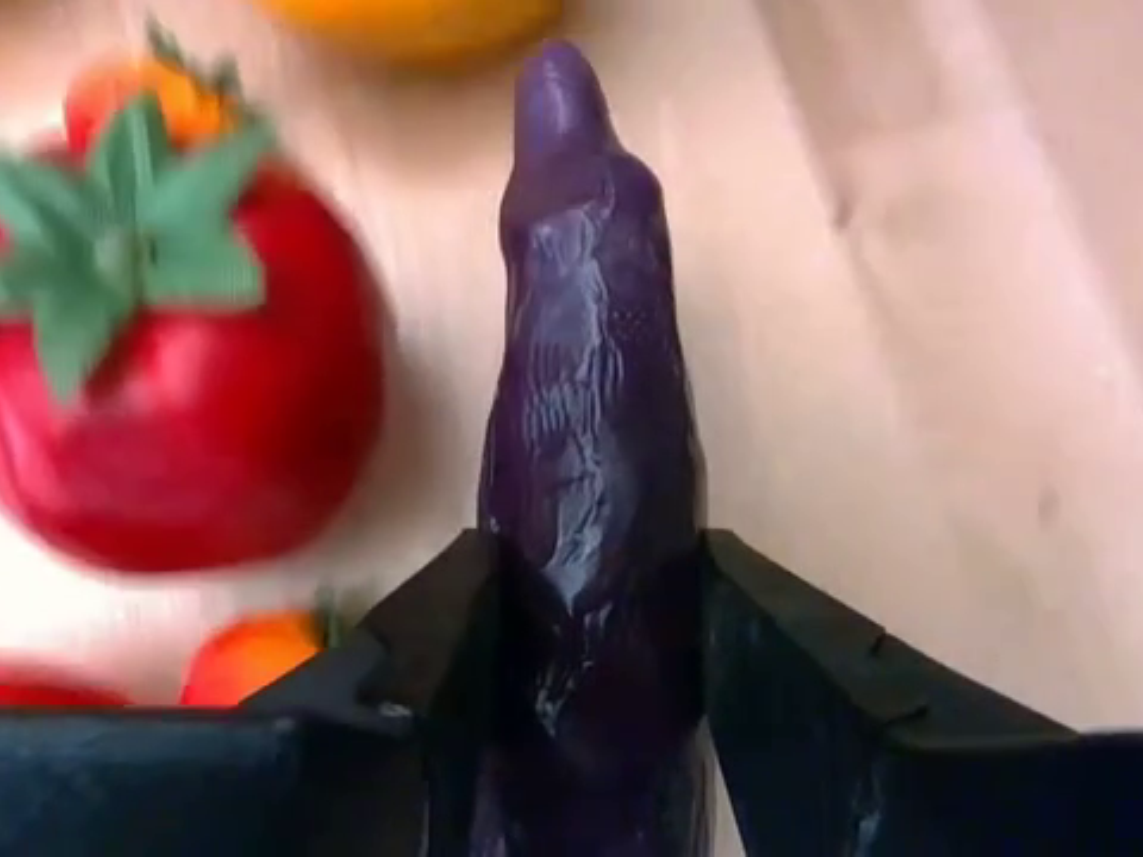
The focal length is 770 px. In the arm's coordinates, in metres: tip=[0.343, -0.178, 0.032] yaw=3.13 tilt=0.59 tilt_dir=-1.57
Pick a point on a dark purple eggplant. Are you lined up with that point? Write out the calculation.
Dark purple eggplant: at (596, 772)
Where the gripper would land: (583, 571)
Gap right in the picture ≈ -0.001 m
Gap up in the picture ≈ -0.025 m
Picture right, in the arm's axes = (cos(yaw), sin(yaw)) = (cos(3.13), sin(3.13)) = (-1.000, 0.012)
Picture up, in the arm's axes = (-sin(yaw), cos(yaw)) = (-0.012, -1.000)
Move = gap right × picture right + gap up × picture up = -0.001 × (-1.000, 0.012) + (-0.025) × (-0.012, -1.000) = (0.001, 0.025) m
Goal = tip + move = (0.343, -0.178) + (0.001, 0.025) = (0.344, -0.153) m
Distance to move = √(0.001² + 0.025²) = 0.025 m
Lined up (within 0.02 m)? 0.025 ≥ 0.02, so no
